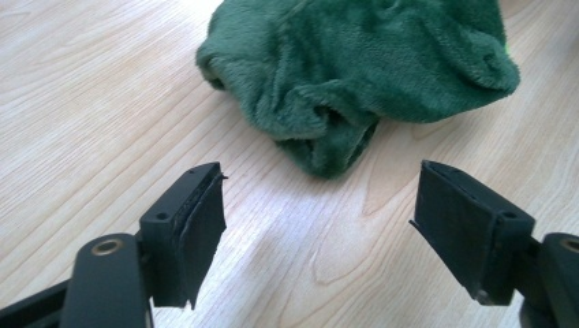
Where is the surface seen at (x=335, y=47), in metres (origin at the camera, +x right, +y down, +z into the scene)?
(0.022, -0.054, 0.137)

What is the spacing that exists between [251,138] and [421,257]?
0.361 ft

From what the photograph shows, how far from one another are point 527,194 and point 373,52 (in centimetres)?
11.4

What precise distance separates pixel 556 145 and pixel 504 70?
7.5cm

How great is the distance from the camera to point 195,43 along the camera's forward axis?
8.14 inches

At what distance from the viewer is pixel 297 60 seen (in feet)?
0.43

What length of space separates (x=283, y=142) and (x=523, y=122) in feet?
0.47

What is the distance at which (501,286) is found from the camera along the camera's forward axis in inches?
2.77

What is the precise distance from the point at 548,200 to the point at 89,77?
0.28m

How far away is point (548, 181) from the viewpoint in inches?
6.25

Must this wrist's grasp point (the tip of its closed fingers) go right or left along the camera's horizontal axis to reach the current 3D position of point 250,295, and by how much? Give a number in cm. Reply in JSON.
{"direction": "left", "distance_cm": 2.8}

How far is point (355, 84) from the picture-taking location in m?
0.12

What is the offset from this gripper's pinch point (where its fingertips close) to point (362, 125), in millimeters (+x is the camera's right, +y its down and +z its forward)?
(23, -24, 21)

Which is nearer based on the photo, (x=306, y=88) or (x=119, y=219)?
(x=306, y=88)

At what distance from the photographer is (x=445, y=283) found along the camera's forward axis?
0.457ft

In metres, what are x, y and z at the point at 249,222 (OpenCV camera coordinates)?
(-0.020, 0.031, 0.154)

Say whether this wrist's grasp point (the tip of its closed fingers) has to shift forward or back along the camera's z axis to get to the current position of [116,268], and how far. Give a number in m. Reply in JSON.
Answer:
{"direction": "back", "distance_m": 0.053}

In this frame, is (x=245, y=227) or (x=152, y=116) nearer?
(x=245, y=227)

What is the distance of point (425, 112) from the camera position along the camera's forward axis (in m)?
0.13

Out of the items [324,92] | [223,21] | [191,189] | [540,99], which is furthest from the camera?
[540,99]

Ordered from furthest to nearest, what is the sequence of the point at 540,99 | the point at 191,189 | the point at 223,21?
the point at 540,99 > the point at 223,21 > the point at 191,189

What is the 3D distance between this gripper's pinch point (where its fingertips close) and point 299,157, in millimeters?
39

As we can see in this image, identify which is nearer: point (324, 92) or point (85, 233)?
point (324, 92)

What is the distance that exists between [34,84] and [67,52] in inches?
1.20

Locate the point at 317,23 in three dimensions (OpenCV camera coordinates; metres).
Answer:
(0.014, -0.064, 0.136)

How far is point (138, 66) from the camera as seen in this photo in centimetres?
19.9

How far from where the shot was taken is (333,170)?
0.15 m
